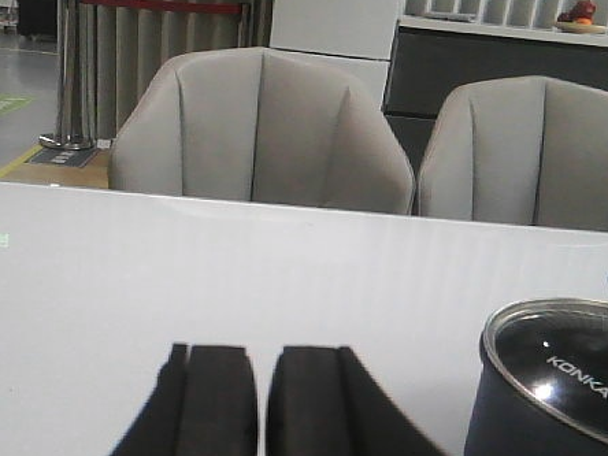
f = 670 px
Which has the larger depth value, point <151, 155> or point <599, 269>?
point <151, 155>
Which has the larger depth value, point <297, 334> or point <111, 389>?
point <297, 334>
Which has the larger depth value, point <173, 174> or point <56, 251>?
point <173, 174>
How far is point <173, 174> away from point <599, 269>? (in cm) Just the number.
59.5
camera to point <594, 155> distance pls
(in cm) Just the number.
113.9
